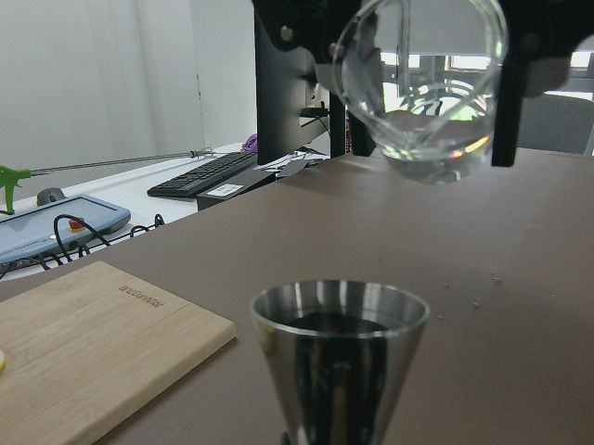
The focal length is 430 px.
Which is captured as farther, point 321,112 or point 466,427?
point 321,112

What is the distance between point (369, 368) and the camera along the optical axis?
0.104 metres

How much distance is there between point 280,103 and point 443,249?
51.5cm

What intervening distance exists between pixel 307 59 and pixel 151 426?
2.984ft

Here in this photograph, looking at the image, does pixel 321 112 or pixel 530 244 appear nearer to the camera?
pixel 530 244

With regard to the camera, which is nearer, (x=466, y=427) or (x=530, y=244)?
(x=466, y=427)

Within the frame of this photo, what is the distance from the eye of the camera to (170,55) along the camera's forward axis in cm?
227.9

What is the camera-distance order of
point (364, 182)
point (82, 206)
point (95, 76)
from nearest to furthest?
point (364, 182), point (82, 206), point (95, 76)

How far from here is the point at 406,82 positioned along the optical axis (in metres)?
0.124

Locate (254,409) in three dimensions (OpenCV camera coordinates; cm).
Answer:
(-3.4, 14.7, 34.5)

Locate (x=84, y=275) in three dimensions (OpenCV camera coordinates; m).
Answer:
(-0.257, 0.062, 0.521)

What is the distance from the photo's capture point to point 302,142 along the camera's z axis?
1.084 metres

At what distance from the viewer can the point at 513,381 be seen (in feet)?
1.198

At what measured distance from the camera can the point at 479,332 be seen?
42.7cm

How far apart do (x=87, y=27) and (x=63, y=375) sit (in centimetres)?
259.8

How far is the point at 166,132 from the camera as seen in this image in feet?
8.222

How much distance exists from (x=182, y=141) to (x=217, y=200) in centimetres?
165.9

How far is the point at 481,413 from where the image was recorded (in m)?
0.334

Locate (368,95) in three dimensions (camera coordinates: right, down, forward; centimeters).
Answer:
(2.1, -3.9, 12.8)

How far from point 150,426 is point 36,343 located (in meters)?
0.155

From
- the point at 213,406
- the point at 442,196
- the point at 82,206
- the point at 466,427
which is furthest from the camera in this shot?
the point at 82,206

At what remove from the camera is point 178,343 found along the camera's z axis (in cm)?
39.7
